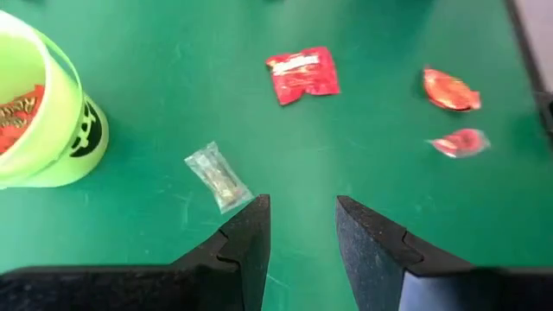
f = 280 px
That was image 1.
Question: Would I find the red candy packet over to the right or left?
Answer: right

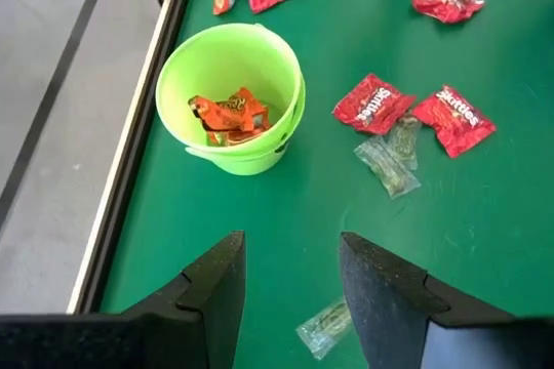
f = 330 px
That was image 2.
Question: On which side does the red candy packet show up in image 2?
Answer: right

